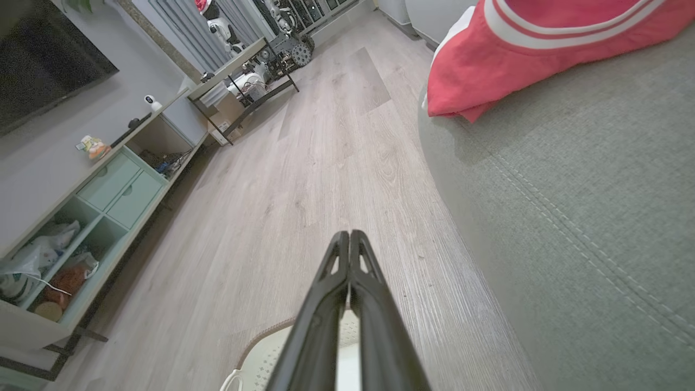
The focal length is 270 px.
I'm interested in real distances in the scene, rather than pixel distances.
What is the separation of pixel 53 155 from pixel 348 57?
2.095 meters

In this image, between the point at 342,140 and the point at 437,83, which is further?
the point at 342,140

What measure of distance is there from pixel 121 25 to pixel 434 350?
3579mm

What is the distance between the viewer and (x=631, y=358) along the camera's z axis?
15.1cm

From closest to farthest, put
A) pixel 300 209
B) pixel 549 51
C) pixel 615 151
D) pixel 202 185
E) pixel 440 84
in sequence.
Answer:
pixel 615 151
pixel 549 51
pixel 440 84
pixel 300 209
pixel 202 185

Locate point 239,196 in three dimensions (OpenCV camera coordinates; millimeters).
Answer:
(-572, 4, 1449)

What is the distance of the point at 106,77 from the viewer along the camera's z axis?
6.692ft

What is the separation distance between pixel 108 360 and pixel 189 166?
1.790 metres

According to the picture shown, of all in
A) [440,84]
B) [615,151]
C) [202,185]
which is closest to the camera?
[615,151]

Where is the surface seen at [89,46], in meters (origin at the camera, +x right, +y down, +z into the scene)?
(-1.998, -1.157, 2.022)

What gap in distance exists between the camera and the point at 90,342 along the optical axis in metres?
1.253

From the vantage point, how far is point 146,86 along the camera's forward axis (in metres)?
2.423

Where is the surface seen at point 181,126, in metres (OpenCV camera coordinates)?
(-1.277, -0.530, 2.076)

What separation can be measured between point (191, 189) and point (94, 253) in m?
0.717

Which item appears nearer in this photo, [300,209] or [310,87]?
[300,209]

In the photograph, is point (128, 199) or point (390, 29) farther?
point (390, 29)

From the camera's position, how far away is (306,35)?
10.545 ft

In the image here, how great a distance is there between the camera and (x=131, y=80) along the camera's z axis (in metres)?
2.310

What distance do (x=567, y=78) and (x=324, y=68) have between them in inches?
95.07

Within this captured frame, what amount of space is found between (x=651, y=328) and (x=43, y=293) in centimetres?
186.9

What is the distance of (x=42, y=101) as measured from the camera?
1565 mm

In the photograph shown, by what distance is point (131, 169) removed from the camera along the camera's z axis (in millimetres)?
1574

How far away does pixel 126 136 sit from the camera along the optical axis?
1806 millimetres
